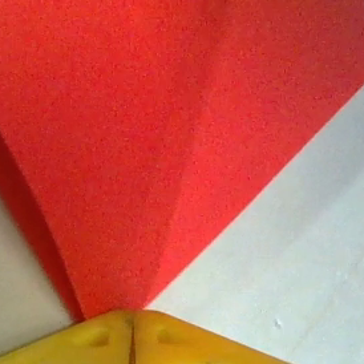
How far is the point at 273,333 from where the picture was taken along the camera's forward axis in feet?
0.449

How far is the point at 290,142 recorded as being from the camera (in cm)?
11.9

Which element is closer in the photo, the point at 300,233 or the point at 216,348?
the point at 216,348

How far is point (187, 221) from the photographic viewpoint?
10.1 cm

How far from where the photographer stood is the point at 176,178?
0.312 ft

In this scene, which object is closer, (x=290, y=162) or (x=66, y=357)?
(x=66, y=357)

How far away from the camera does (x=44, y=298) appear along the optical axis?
0.268ft

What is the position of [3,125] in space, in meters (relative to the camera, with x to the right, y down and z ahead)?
(-0.024, -0.008, 0.068)

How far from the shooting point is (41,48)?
0.225ft

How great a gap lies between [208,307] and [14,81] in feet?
0.220

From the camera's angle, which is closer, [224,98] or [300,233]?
[224,98]

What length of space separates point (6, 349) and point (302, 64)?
0.081m

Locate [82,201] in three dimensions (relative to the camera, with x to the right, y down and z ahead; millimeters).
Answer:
(-16, 3, 81)

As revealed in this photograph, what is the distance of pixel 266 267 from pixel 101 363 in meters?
0.061

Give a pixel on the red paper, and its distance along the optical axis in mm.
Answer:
(138, 49), 81 mm

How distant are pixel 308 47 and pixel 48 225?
0.228 feet

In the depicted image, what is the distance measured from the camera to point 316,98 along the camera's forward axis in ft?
0.399

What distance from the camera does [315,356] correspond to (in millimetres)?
158
